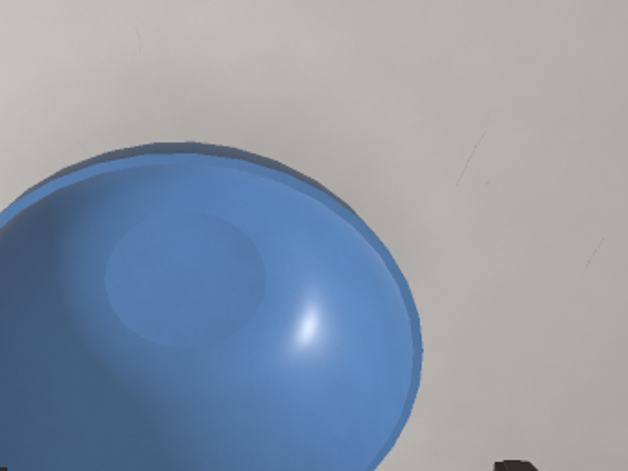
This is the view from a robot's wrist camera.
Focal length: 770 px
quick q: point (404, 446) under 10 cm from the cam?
No.
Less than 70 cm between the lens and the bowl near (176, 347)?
Yes.
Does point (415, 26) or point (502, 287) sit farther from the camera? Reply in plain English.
My answer is point (502, 287).
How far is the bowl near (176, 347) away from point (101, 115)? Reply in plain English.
approx 9.6 cm
